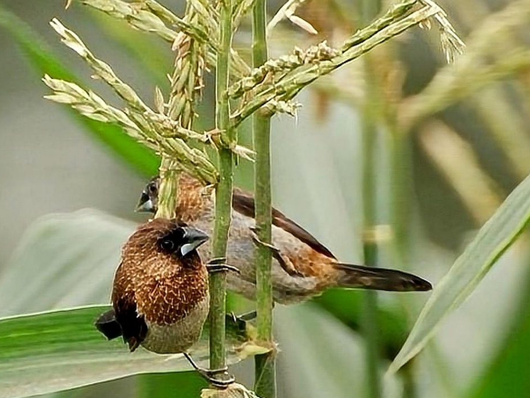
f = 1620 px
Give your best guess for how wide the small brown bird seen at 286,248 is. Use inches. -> 1.3 in.
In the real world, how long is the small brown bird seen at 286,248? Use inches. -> 4.4 in.
